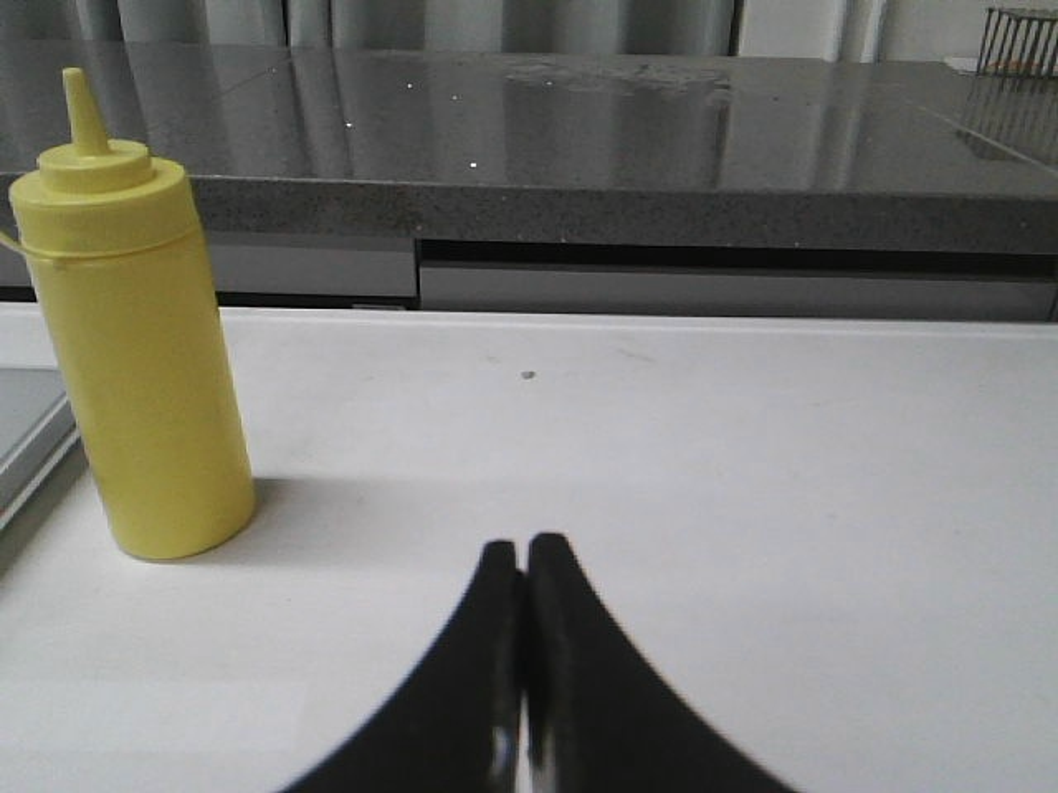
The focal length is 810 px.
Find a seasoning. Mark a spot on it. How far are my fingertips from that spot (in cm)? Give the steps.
Where the fingertips would meet: pixel (544, 600), depth ≈ 11.7 cm
Seasoning: pixel (133, 331), depth ≈ 30.4 cm
Ahead = object depth − fingertip depth = 30.4 − 11.7 = 18.7 cm
Right of the fingertips ≈ -14.8 cm
Down from the fingertips ≈ -4.9 cm
Distance = √(ahead² + right² + down²) = √(18.7² + (-14.8)² + (-4.9)²) = 24.3 cm
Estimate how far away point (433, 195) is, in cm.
54.2
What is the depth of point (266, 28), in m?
1.072
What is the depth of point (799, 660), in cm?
31.3
